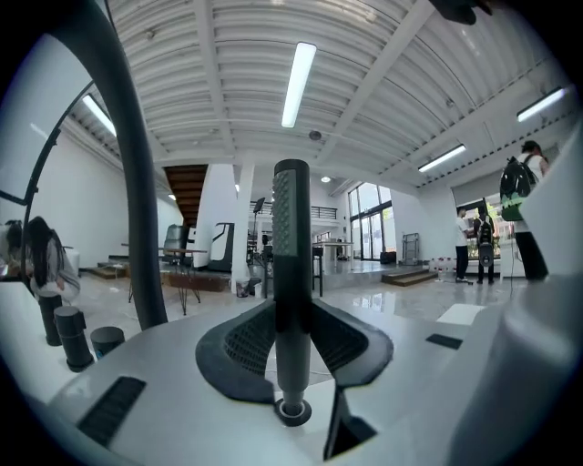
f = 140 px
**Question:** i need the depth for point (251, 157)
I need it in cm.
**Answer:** Maybe 268.1 cm.

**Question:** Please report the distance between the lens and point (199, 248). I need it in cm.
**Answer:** The depth is 245.8 cm.

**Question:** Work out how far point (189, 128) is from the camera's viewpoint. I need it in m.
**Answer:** The camera is 1.867 m from point (189, 128).

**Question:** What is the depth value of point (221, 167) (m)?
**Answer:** 3.201 m or so.

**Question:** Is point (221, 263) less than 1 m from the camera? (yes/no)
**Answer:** no

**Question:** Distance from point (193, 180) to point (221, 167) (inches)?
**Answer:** approx 35.0 in

